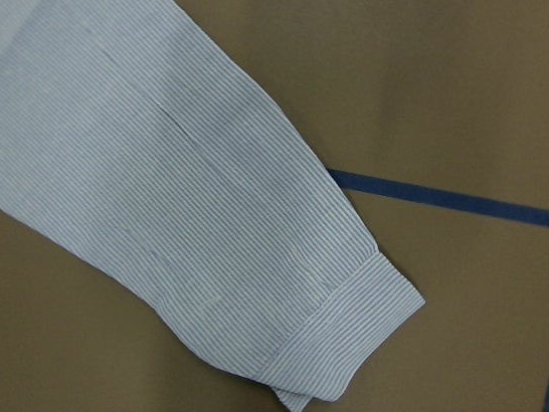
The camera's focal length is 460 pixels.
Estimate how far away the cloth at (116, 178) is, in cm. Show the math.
True span ≈ 15.7 cm
Opposite edges: (54, 241), (232, 63)
Span in pixels = √((232 - 54)² + (241 - 63)²) = 252 px
Depth = focal length · true span / span in pixels = 460 · 15.7 / 252 = 28.7 cm
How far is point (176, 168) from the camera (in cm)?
28.4
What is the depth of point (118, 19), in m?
0.284
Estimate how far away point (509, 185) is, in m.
0.268
